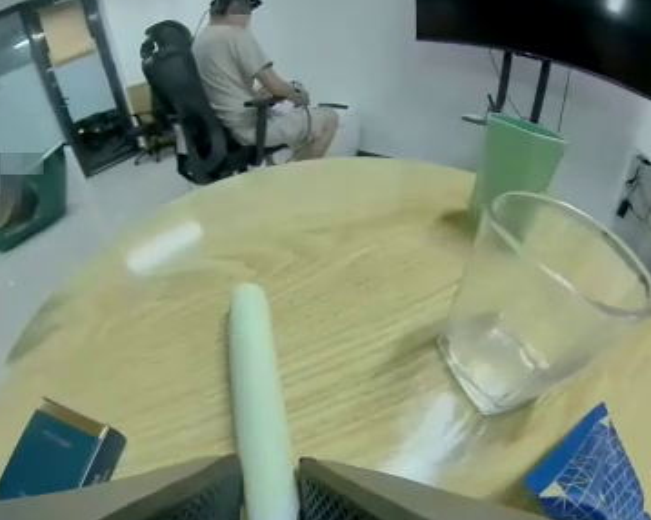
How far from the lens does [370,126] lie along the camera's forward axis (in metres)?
3.269

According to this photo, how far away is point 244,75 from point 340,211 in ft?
6.678

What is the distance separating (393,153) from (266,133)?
1780 mm

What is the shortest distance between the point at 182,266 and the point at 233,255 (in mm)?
50

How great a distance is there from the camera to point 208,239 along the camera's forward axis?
0.268m

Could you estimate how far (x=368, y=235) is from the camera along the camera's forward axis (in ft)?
0.891

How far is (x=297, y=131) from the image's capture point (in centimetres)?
217.4

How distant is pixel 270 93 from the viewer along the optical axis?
192.8 cm

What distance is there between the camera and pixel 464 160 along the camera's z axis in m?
2.795

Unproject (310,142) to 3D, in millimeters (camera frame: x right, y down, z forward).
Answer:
(-107, -999, 2355)

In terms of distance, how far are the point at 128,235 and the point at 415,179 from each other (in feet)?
1.204

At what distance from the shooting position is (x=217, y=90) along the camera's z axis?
5.779ft

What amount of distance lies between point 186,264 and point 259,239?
7.5cm

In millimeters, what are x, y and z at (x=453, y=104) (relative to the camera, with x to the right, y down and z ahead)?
(1259, -1528, 2610)

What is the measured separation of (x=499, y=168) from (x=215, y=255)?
280 mm

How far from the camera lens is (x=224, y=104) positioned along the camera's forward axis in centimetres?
180.8

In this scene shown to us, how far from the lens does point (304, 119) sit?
7.142 feet

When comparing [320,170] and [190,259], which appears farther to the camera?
[320,170]

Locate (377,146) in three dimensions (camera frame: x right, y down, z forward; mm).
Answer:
(630, -1351, 3343)
